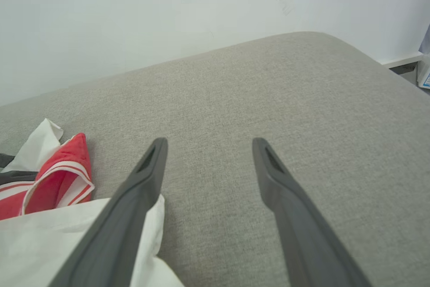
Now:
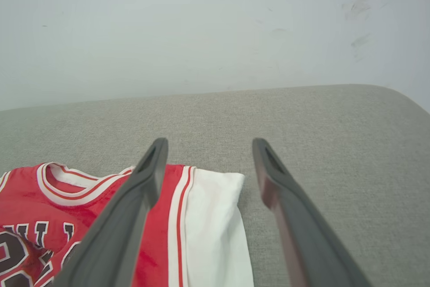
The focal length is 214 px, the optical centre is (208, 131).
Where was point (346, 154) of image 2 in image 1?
[272, 100]
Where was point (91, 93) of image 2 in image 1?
[10, 99]
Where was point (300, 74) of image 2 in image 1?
[234, 36]
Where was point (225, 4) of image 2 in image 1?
out of view
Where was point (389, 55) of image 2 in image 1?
[316, 2]
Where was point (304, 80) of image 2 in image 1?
[239, 42]
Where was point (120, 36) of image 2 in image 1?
[23, 25]
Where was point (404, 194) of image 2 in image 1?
[331, 128]
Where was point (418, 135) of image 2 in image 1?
[344, 68]
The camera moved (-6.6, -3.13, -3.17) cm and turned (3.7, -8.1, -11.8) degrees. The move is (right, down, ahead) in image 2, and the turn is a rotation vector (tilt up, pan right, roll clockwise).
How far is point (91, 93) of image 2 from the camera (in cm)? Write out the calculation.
In image 1: (10, 99)
Lens distortion: too large to triangulate
Estimated depth: about 71.1 cm
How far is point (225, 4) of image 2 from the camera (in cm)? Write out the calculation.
In image 1: out of view, so can't triangulate
Estimated depth: about 52.5 cm
